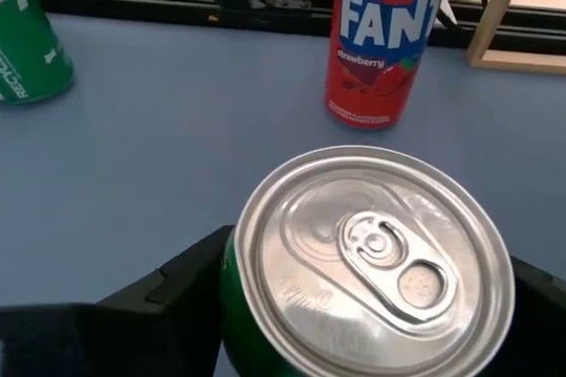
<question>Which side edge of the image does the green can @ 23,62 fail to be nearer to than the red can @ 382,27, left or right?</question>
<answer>right</answer>
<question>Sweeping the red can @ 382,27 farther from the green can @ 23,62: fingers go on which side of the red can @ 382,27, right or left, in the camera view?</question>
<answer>left</answer>
